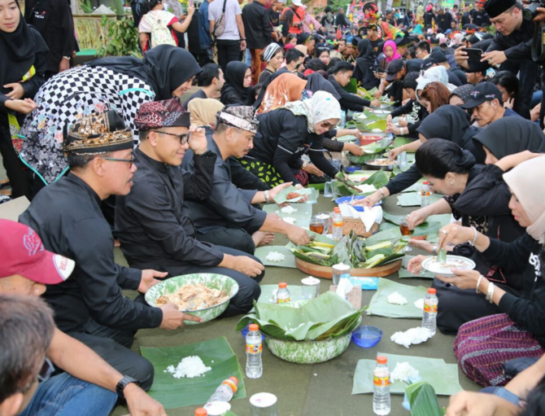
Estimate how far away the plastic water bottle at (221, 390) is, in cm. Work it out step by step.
Opposite edges: (207, 402), (237, 378)
Actual size: about 18.4 cm
Size in the image = sqrt((237 - 207)^2 + (402 - 378)^2) = 38 px
Focal length: about 560 px
Depth = focal length * actual size / size in the image = 560 * 18.4 / 38 = 271.2 cm
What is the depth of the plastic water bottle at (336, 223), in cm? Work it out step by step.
Opposite edges: (337, 206), (337, 240)
Actual size: about 27.9 cm
Size in the image = 240 - 206 = 34 px
Depth = focal length * actual size / size in the image = 560 * 27.9 / 34 = 459.5 cm
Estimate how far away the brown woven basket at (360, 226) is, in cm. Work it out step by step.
Opposite edges: (342, 226), (378, 229)
Actual size: about 29.6 cm
Size in the image = sqrt((378 - 342)^2 + (229 - 226)^2) = 36 px
Depth = focal length * actual size / size in the image = 560 * 29.6 / 36 = 460.4 cm
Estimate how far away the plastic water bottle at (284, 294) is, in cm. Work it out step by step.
Opposite edges: (283, 282), (283, 303)
Actual size: about 12.8 cm
Size in the image = 303 - 282 = 21 px
Depth = focal length * actual size / size in the image = 560 * 12.8 / 21 = 341.3 cm
